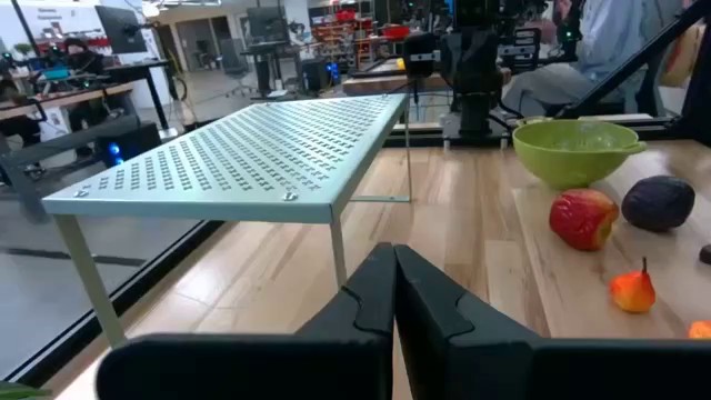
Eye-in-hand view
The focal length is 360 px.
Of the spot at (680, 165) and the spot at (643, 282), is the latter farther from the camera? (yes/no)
No.
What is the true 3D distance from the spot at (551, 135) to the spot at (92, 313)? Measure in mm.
About 614 mm apart.
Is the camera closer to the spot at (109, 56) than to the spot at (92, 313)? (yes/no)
No.
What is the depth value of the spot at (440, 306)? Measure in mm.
I'd say 68 mm.
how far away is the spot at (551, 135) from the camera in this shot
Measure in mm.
Somewhere near 531 mm.
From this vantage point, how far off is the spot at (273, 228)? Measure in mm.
Somewhere near 496 mm.
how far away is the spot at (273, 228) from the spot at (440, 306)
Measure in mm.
Just about 448 mm.
